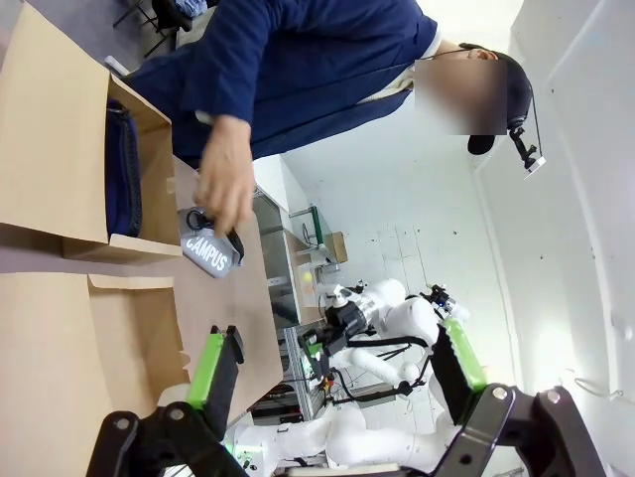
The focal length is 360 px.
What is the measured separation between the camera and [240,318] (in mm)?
911

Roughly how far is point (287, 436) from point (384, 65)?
98.5cm

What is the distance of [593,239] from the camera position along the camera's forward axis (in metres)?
1.719

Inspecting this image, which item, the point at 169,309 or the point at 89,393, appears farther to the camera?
the point at 169,309

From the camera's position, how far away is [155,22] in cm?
205.5

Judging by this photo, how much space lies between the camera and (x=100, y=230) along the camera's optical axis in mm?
352

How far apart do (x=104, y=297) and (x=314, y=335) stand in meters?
0.546

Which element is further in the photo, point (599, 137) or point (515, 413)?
point (599, 137)

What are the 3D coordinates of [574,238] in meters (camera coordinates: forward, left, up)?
(1.937, -1.687, 0.032)

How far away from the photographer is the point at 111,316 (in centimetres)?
44.2

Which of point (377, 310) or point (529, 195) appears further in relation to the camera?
point (529, 195)

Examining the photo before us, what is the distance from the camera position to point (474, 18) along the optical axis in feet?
6.620

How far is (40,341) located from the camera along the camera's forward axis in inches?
9.38

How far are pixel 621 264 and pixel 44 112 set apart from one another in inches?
90.62

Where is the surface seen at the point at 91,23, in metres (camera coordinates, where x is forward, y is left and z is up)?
(1.404, 1.221, 1.191)

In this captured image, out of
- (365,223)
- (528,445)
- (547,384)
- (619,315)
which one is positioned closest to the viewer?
(528,445)

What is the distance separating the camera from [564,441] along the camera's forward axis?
66 millimetres

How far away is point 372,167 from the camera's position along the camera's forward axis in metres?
3.762

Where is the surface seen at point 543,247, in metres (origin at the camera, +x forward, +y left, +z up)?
(2.380, -1.725, -0.031)

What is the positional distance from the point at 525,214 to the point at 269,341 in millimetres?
2472

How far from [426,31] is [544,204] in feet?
7.328

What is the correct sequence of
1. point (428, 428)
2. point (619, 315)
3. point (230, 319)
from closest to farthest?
point (230, 319)
point (619, 315)
point (428, 428)

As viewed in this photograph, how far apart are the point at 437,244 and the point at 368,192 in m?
0.901
